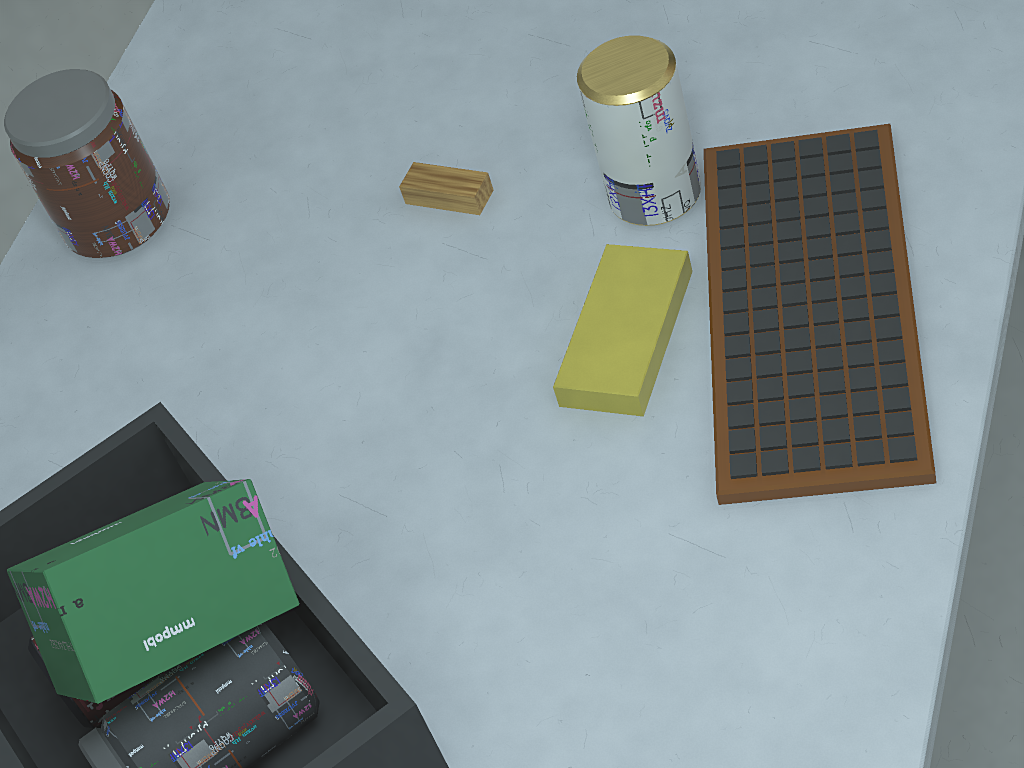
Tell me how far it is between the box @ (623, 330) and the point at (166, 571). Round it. Around 0.4 m.
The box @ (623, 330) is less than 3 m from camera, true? Yes.
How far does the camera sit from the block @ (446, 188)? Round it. Around 1.4 m.
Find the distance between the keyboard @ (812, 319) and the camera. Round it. Around 1.2 m.
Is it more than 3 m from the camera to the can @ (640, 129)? No.
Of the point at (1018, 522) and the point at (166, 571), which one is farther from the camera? The point at (1018, 522).
